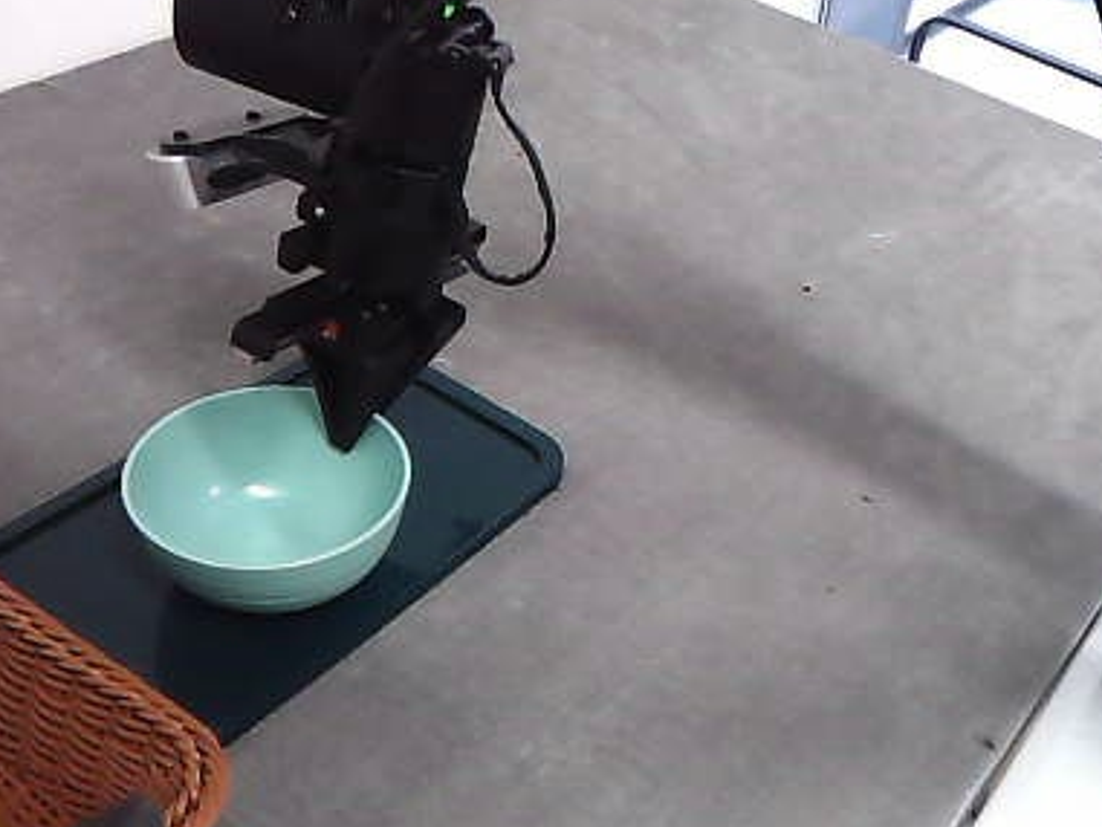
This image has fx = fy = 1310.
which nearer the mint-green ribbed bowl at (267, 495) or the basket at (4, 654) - the basket
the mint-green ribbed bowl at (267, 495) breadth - 12.1 centimeters
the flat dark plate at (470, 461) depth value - 68.1 centimeters
